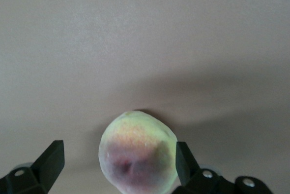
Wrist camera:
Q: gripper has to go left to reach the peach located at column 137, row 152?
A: nope
